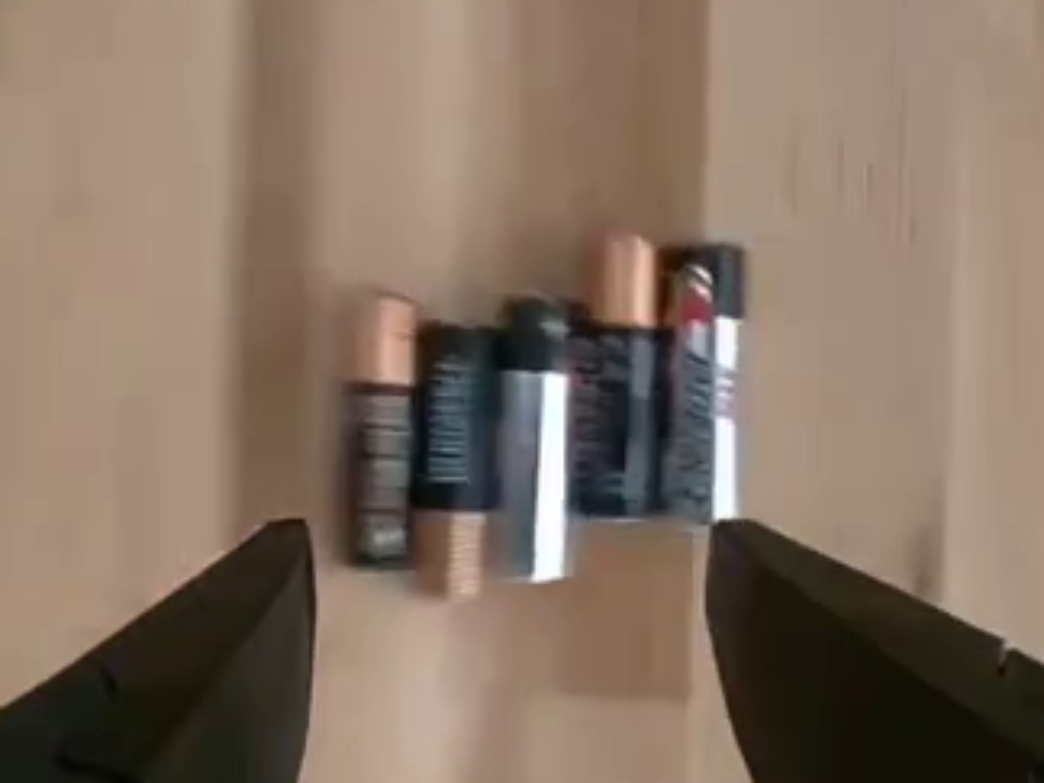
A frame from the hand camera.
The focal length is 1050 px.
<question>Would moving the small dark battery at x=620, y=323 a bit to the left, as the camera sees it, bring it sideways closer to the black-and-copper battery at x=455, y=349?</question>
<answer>yes</answer>
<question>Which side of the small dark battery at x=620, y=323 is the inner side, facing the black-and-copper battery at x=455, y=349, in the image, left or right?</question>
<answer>left</answer>
